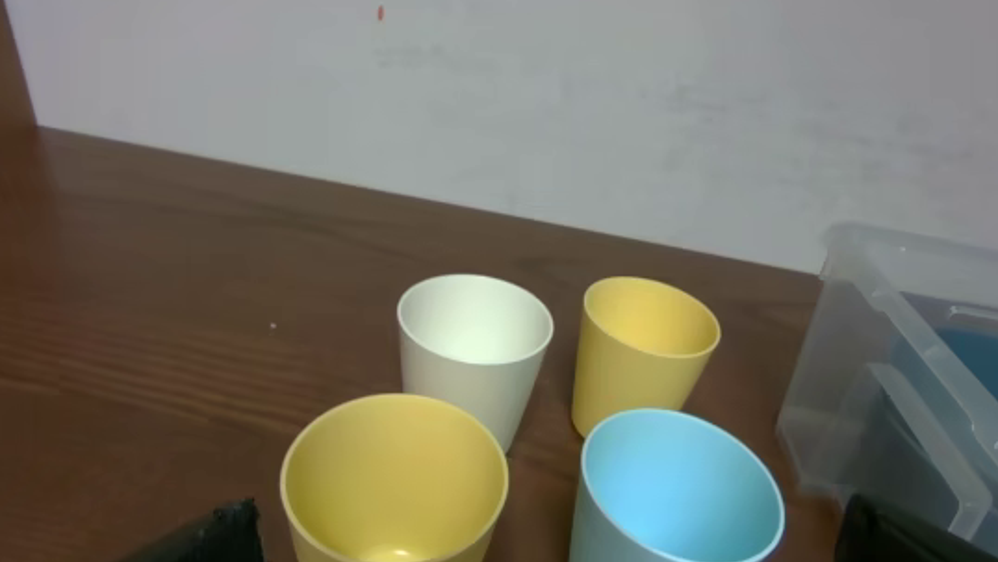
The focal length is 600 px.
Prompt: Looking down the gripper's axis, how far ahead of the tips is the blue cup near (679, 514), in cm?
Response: I'd say 13 cm.

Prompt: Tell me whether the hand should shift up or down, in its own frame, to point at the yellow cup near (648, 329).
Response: The gripper should go down.

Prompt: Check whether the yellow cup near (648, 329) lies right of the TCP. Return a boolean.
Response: True

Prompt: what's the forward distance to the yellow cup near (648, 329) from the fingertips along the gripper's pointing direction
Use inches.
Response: 10 in more.

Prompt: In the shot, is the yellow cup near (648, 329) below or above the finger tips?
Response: In the shot, the yellow cup near (648, 329) is above the finger tips.

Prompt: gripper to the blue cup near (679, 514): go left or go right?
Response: I'm going with right.

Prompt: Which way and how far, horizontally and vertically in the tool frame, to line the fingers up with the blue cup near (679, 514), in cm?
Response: Move 6 cm to the right and 13 cm down.

